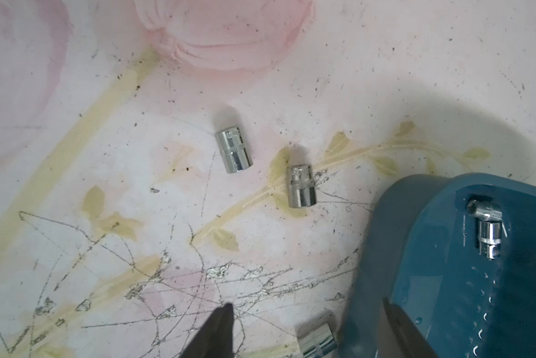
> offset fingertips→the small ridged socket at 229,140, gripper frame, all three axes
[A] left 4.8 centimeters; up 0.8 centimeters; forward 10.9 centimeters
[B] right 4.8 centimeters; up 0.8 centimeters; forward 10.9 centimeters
A
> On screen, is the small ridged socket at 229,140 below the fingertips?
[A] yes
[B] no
B
